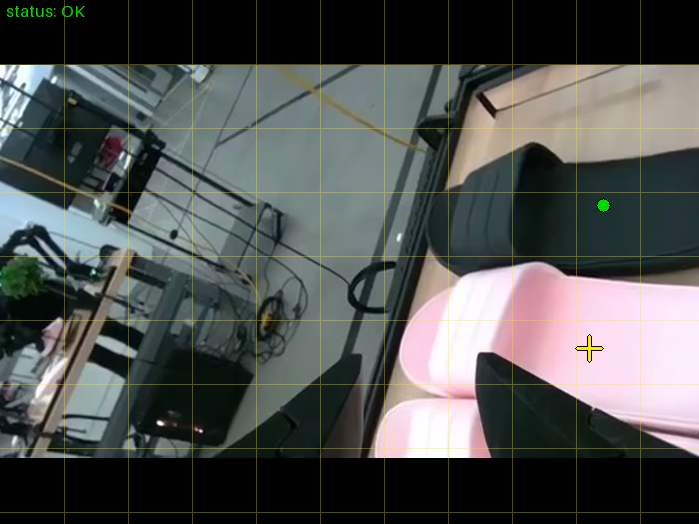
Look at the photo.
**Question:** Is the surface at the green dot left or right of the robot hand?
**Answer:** right

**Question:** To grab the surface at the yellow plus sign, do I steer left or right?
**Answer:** right

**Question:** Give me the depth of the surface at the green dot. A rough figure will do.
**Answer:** 30 cm

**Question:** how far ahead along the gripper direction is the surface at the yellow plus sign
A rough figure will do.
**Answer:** 14 cm

